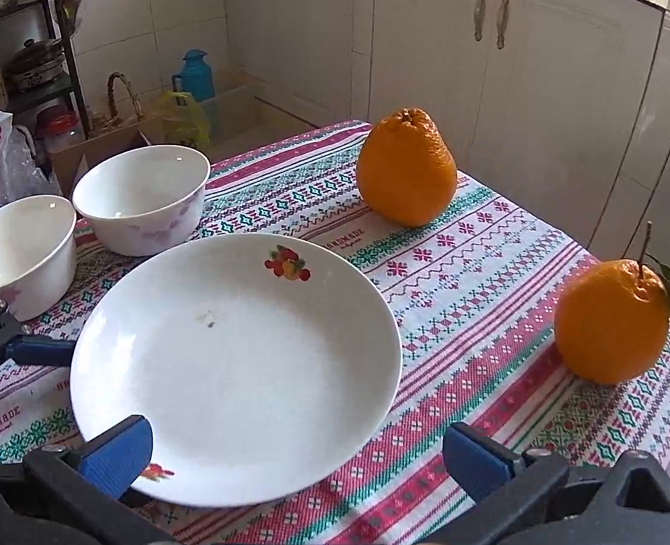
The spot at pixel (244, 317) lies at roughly 28.5 centimeters from the camera.
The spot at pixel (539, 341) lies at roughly 28.9 centimeters from the camera.
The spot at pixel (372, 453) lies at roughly 22.6 centimeters from the camera.
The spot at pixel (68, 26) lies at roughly 103.5 centimeters from the camera.
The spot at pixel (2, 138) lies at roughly 91.8 centimeters from the camera.
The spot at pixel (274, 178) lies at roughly 42.3 centimeters from the camera.
